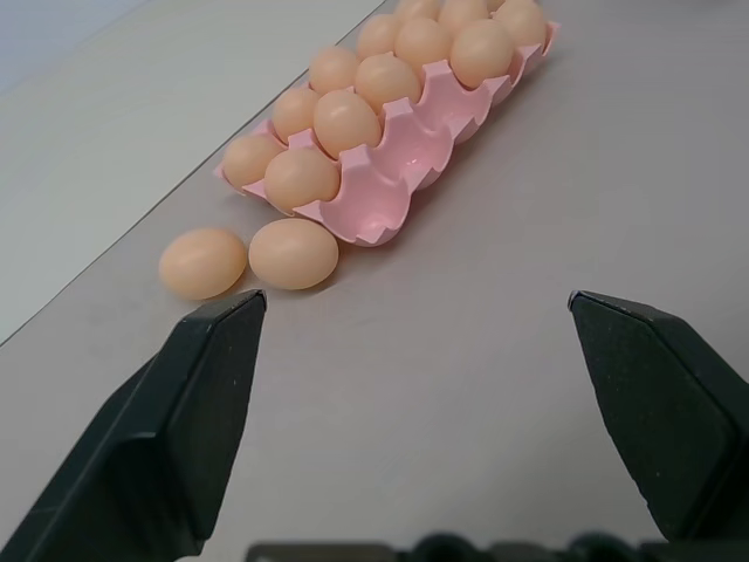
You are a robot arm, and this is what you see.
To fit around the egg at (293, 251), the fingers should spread 4.7 centimetres.
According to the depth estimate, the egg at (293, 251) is 23.8 centimetres from the camera.
